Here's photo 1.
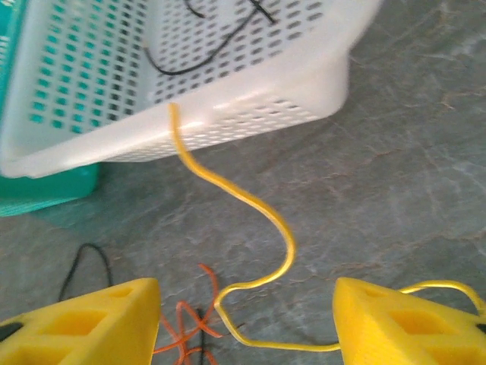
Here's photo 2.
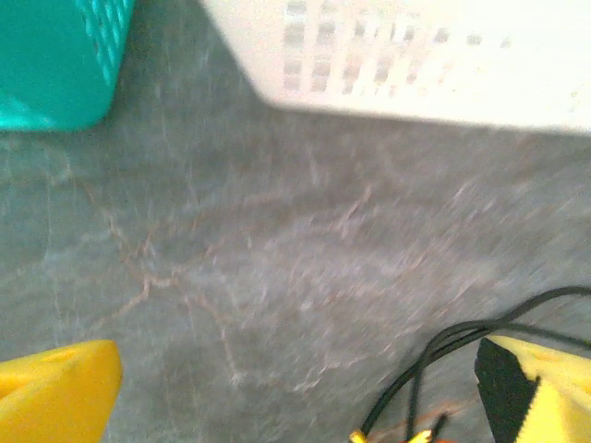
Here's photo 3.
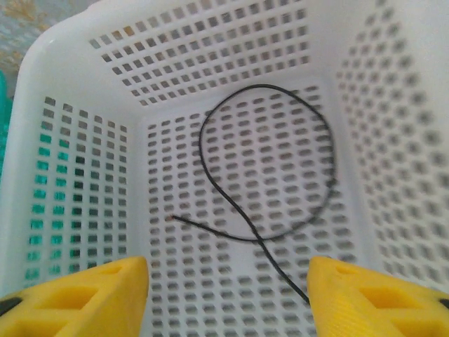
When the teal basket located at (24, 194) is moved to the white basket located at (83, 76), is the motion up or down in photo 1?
up
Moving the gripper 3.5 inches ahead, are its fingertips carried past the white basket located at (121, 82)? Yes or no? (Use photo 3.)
no
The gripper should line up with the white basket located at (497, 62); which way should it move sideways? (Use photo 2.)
right
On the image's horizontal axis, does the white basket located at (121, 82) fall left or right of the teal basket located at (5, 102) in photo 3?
right
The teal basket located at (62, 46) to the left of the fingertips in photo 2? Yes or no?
yes
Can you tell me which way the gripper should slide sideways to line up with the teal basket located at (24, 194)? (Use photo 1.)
left
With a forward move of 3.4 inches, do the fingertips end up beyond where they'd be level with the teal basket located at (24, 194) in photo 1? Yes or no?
no
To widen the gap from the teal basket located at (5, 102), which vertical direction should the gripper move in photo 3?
down
